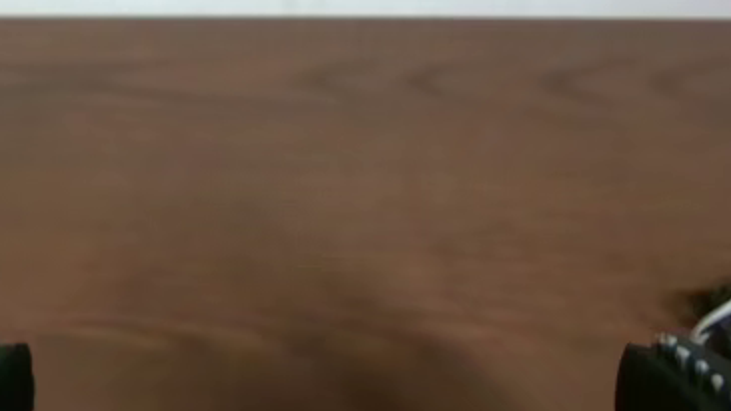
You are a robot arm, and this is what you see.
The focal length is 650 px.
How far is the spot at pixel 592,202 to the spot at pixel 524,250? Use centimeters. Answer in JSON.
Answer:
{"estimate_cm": 6.8}
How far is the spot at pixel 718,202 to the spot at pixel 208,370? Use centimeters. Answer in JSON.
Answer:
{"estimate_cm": 35.0}
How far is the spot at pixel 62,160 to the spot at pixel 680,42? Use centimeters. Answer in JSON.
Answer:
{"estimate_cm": 53.4}
